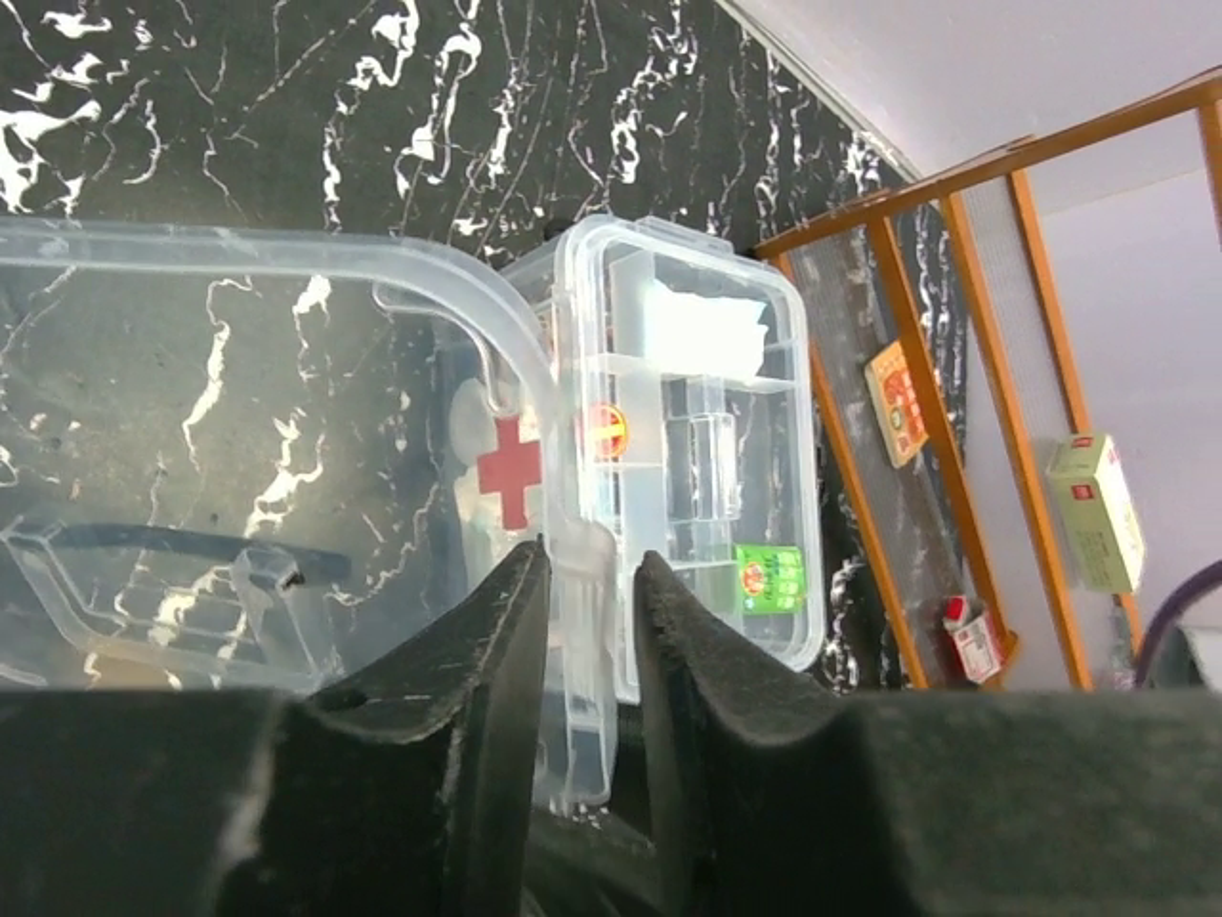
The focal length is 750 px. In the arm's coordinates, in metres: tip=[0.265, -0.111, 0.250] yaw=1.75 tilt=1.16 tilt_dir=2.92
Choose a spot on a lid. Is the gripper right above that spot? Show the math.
Lid: pixel (231, 467)
Where the gripper would land: (227, 557)
Gap right in the picture ≈ -0.001 m
Gap up in the picture ≈ 0.040 m
Picture right, in the arm's axes = (cos(yaw), sin(yaw)) = (cos(1.75), sin(1.75)) = (-0.178, 0.984)
Picture up, in the arm's axes = (-sin(yaw), cos(yaw)) = (-0.984, -0.178)
Move = gap right × picture right + gap up × picture up = -0.001 × (-0.178, 0.984) + 0.040 × (-0.984, -0.178) = (-0.039, -0.008) m
Target = tip + move = (0.265, -0.111) + (-0.039, -0.008) = (0.226, -0.119) m
Distance to move = √((-0.039)² + (-0.008)²) = 0.040 m
Lined up (within 0.02 m)? 0.040 ≥ 0.02, so no
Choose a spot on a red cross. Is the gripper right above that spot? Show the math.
Red cross: pixel (510, 469)
Where the gripper would land: (227, 557)
Gap right in the picture ≈ 0.104 m
Gap up in the picture ≈ 0.042 m
Picture right, in the arm's axes = (cos(yaw), sin(yaw)) = (cos(1.75), sin(1.75)) = (-0.178, 0.984)
Picture up, in the arm's axes = (-sin(yaw), cos(yaw)) = (-0.984, -0.178)
Move = gap right × picture right + gap up × picture up = 0.104 × (-0.178, 0.984) + 0.042 × (-0.984, -0.178) = (-0.060, 0.095) m
Target = tip + move = (0.265, -0.111) + (-0.060, 0.095) = (0.205, -0.016) m
Distance to move = √((-0.060)² + 0.095²) = 0.112 m
Lined up (within 0.02 m)? 0.112 ≥ 0.02, so no
